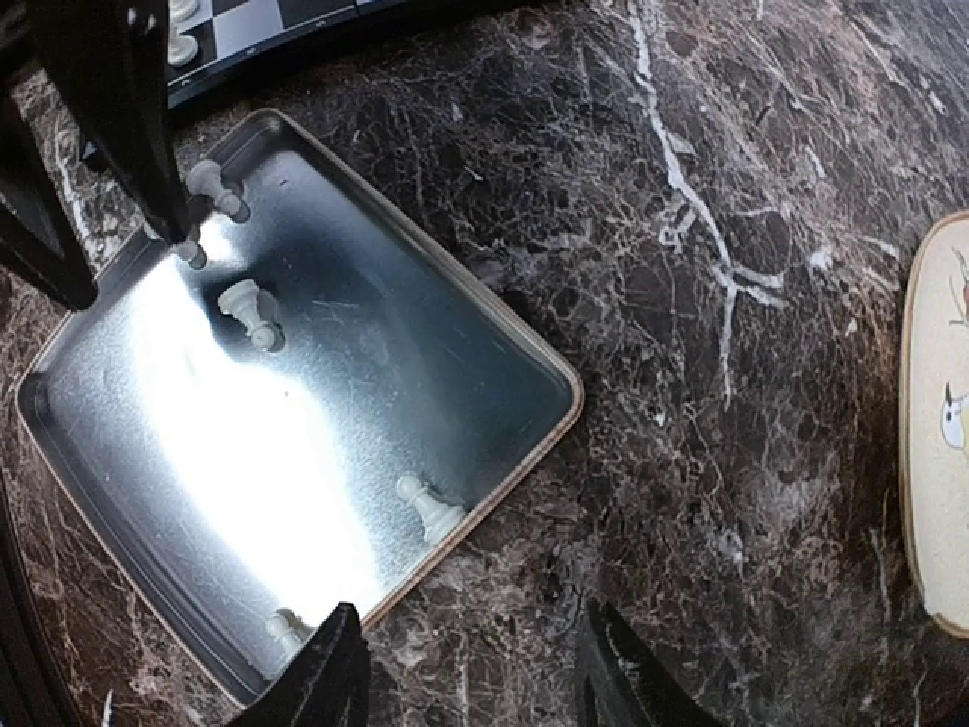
How far should the end effector advance along its axis to be level with the white pawn at [439, 515], in mm? Just the number. -> 60
Approach-axis distance from fingertips to the tray at [233, 470], please. Report lengths in mm. Just the number. -> 75
lateral delta fingertips to the white pawn at [439, 515]
Report lengths in mm. -> 10 to the left
Should you shift left or right to be lined up with the tray at [233, 470]? -> left
